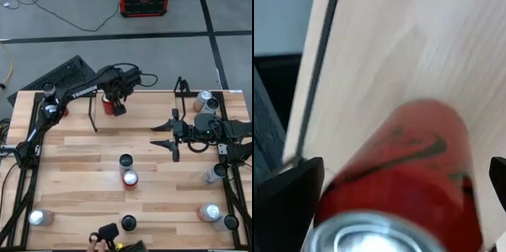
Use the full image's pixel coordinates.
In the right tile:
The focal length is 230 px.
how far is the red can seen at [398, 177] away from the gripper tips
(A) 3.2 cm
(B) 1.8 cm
A
